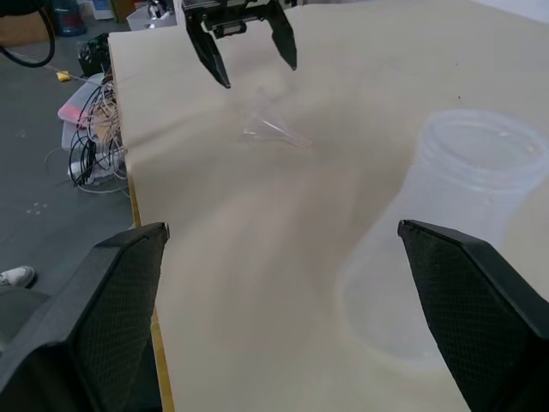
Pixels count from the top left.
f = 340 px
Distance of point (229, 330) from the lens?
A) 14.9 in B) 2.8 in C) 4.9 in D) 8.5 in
D
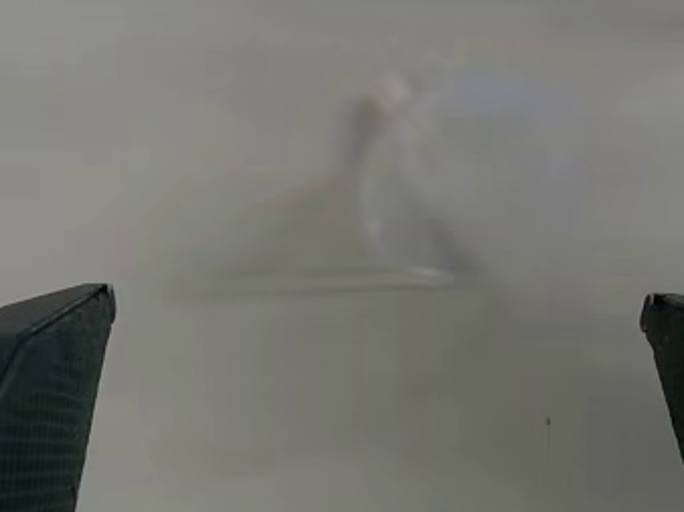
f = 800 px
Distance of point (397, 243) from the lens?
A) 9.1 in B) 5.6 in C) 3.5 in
A
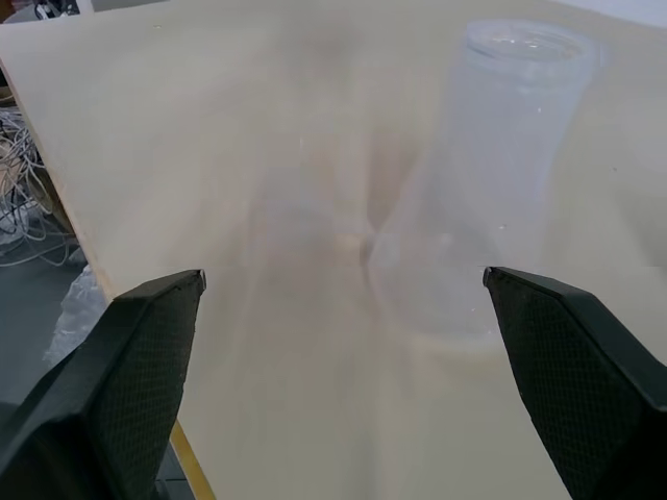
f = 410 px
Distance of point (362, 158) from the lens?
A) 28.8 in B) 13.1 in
B
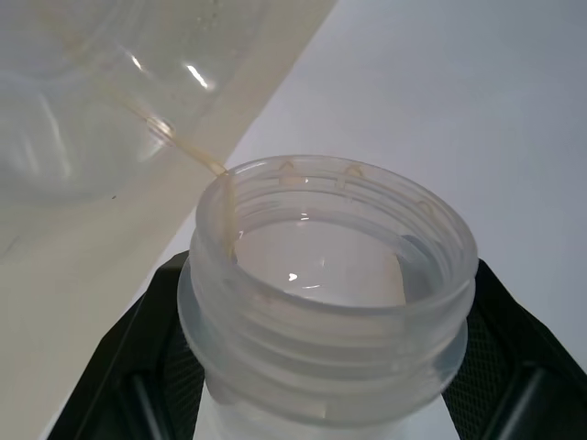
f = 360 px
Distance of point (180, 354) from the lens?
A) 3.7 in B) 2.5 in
B
